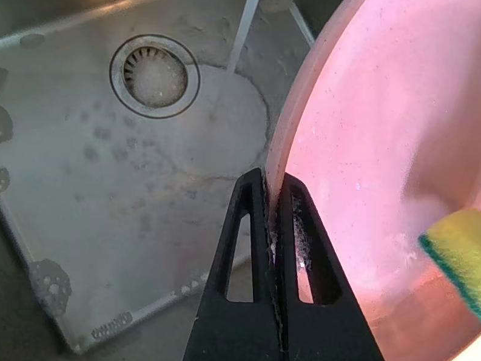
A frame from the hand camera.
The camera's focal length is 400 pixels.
[request] Sliding the drain strainer straight sideways out of the frame, which way is the longer trip, left or right?
[reply] right
[request] If the drain strainer is the target, which direction of camera turn would worsen the aim, right or left?
[reply] right
